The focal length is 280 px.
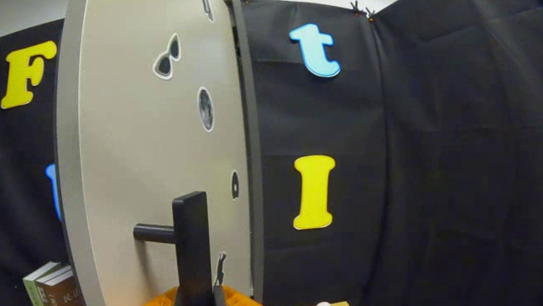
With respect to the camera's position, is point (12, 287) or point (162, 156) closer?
point (162, 156)

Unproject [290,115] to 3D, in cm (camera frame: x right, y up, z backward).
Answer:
(6.9, 14.1, -90.3)

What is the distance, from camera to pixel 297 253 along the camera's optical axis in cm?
91.7

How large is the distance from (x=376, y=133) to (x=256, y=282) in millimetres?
794

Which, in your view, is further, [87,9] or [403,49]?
[403,49]

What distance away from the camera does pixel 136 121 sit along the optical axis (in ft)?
0.430

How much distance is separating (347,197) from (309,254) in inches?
10.51

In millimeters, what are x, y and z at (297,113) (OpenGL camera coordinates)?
(93, 152, -909)

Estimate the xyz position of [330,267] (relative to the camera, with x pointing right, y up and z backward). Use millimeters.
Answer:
(255, -489, -950)

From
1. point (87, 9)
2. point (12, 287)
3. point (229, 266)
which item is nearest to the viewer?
point (87, 9)

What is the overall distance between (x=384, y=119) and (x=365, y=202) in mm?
359

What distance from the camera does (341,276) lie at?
962mm

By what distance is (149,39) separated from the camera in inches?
5.97

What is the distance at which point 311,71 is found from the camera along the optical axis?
91.6 centimetres

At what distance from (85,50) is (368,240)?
1.099 metres

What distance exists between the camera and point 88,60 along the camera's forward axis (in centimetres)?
9.5

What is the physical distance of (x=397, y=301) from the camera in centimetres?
82.0

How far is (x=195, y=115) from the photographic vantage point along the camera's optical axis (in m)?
0.217

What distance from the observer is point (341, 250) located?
0.957m

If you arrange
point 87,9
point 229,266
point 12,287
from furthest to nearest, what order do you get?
point 12,287
point 229,266
point 87,9

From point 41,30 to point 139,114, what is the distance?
41.38 inches

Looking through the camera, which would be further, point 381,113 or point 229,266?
point 381,113

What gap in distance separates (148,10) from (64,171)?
0.140m
